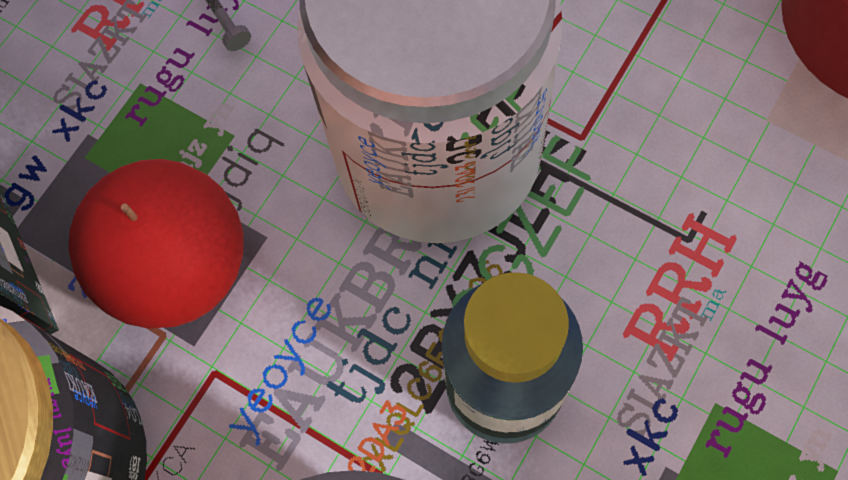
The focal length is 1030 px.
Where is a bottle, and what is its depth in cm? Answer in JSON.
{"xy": [510, 357], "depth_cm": 29.2}
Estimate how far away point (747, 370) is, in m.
0.384
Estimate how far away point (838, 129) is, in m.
0.413
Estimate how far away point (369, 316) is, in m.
0.396
